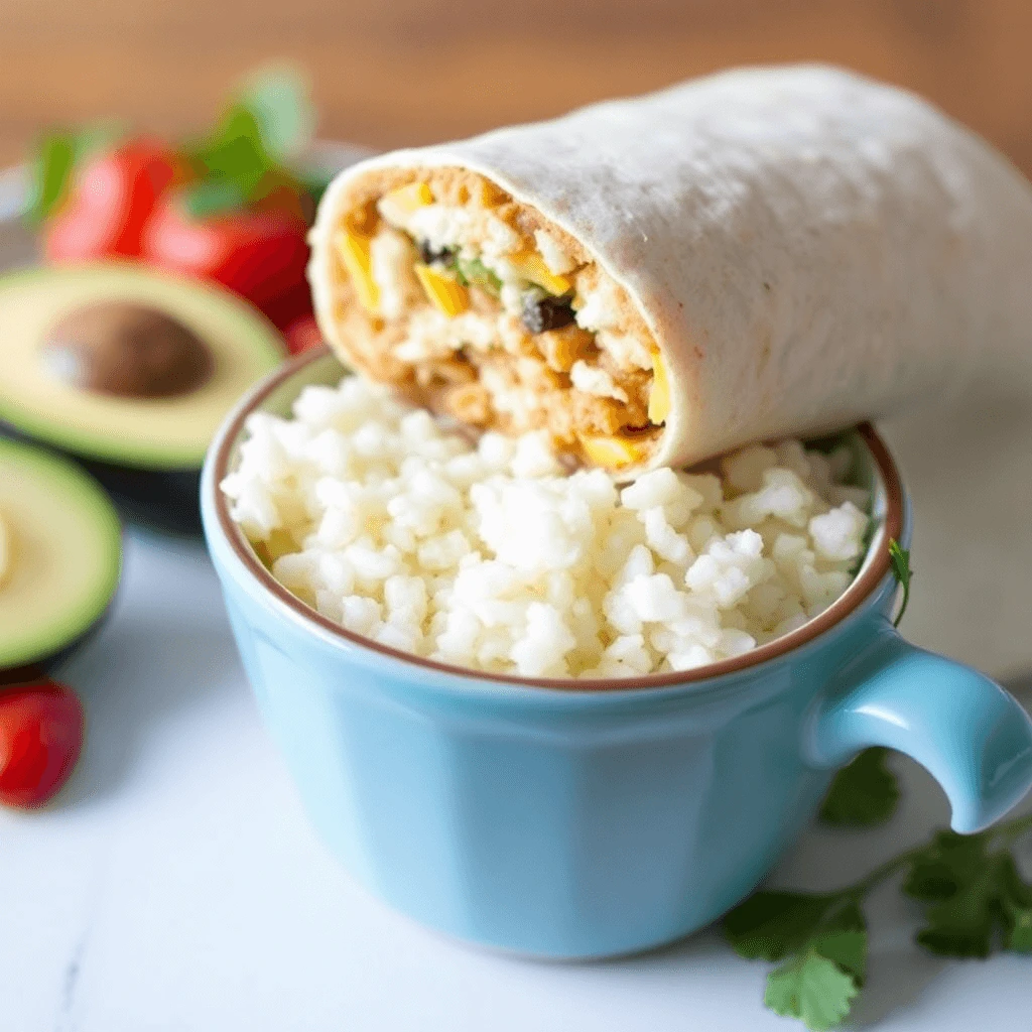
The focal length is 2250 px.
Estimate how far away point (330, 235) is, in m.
0.311
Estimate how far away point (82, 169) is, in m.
0.447
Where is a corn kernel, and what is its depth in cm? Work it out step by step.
Position in the image: (359, 267)
Endpoints: (346, 229), (375, 313)
Span in pixels = √((375 − 346)² + (313 − 229)²) = 89 px
Real span ≈ 1.2 cm
Depth = focal length × real span / span in pixels = 2250 × 1.2 / 89 = 30.3 cm
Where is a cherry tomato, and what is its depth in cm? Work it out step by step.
Position in the image: (231, 251)
Endpoints: (144, 232), (305, 265)
Span in pixels = √((305 − 144)² + (265 − 232)²) = 164 px
Real span ≈ 3.2 cm
Depth = focal length × real span / span in pixels = 2250 × 3.2 / 164 = 43.9 cm
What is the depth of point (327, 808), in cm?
29.5
